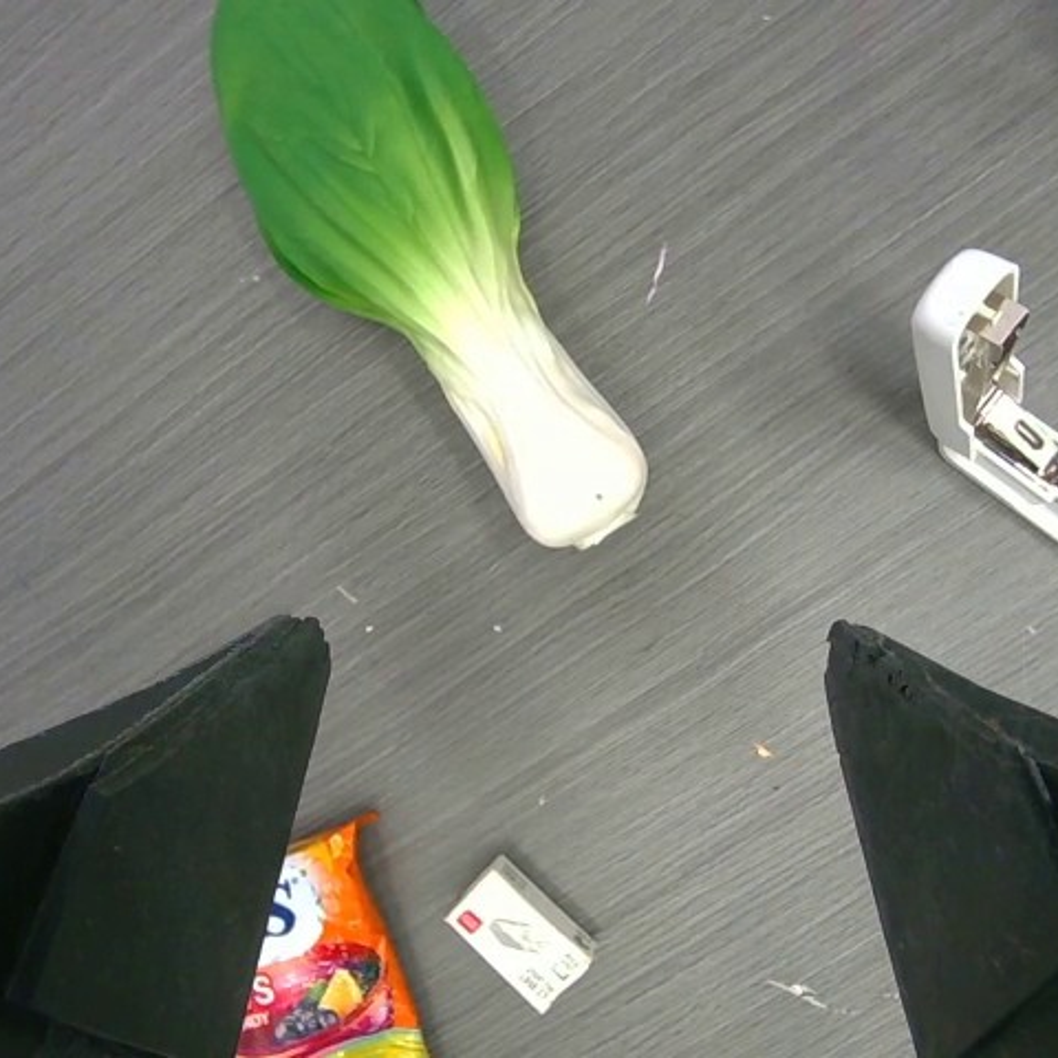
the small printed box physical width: 3.3 cm
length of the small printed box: 5.3 cm
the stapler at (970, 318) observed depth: 22.9 cm
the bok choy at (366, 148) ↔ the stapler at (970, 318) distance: 20.9 cm
